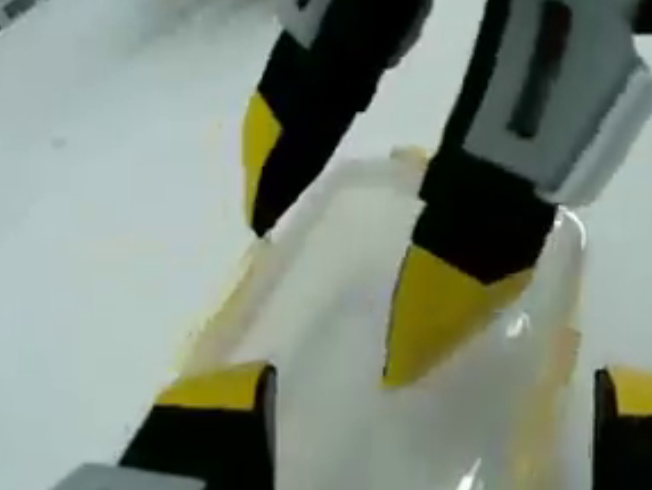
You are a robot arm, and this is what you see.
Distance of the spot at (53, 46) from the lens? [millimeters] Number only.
576

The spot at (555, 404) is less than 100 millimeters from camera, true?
Nope

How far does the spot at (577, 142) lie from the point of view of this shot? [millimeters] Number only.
77

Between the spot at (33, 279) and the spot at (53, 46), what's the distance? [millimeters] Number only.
452

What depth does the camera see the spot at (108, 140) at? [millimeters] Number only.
381

